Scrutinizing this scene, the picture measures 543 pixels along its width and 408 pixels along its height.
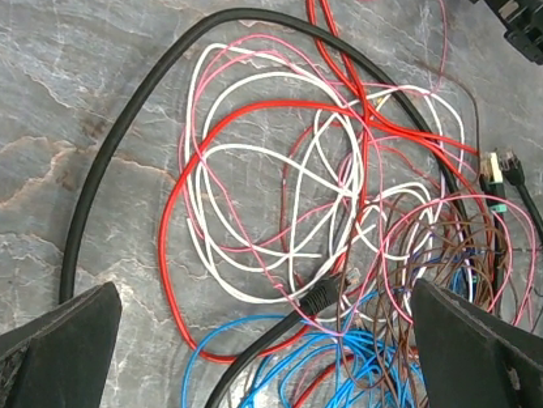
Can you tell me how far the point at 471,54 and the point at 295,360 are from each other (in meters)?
0.258

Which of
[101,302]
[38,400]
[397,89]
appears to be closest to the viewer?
[38,400]

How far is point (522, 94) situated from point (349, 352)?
0.866 ft

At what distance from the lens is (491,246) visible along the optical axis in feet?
1.238

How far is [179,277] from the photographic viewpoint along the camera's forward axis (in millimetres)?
257

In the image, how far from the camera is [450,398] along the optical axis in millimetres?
116

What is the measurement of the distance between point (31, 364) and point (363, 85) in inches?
10.64

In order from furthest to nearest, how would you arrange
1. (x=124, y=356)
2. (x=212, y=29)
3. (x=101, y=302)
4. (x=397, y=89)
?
1. (x=397, y=89)
2. (x=212, y=29)
3. (x=124, y=356)
4. (x=101, y=302)

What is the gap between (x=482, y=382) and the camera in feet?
0.326

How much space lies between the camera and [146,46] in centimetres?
24.8

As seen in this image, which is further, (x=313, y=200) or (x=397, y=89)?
(x=397, y=89)

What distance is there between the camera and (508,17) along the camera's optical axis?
0.924ft

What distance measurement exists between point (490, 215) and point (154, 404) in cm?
26.8

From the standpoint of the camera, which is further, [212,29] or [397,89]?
[397,89]

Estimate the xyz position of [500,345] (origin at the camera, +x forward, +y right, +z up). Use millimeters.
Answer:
(95, 43, -27)

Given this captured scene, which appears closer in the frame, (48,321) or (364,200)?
(48,321)

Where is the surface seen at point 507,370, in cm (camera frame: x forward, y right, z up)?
(9.0, 4.2, -3.0)

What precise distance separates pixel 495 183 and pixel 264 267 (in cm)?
20.1

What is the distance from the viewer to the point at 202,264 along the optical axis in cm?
26.4

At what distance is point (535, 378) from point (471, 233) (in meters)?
0.271

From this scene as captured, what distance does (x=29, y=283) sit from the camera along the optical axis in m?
0.219

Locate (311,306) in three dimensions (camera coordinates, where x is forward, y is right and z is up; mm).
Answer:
(279, 22, -57)

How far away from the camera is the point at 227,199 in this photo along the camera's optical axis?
0.266 meters
